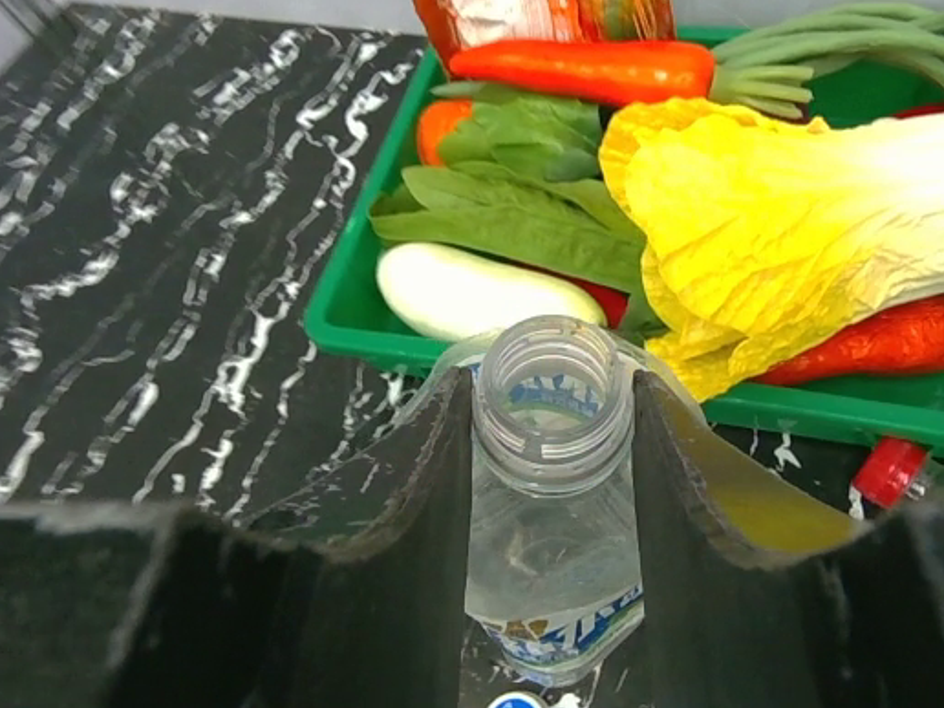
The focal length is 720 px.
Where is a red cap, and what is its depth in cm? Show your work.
Position in the image: (895, 461)
Endpoints: (869, 500), (908, 442)
Span in the image = sqrt((908 - 869)^2 + (500 - 442)^2) = 70 px
True span: about 3.1 cm
Distance = focal length * true span / span in the image = 720 * 3.1 / 70 = 31.9 cm
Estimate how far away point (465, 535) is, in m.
0.12
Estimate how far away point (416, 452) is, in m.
0.10
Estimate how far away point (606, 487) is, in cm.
14.3
